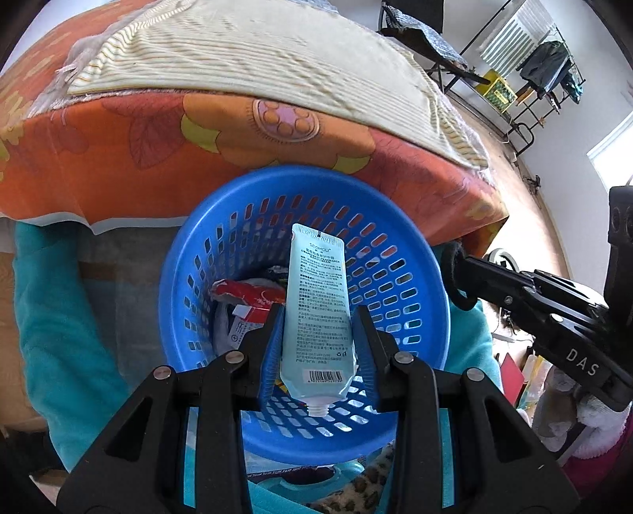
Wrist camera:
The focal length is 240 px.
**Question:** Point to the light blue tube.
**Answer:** (318, 312)

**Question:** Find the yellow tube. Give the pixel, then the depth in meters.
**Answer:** Not in view

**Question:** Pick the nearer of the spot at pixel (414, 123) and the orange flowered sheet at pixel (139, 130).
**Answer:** The orange flowered sheet at pixel (139, 130)

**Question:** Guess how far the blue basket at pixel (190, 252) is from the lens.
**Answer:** Approximately 0.162 m

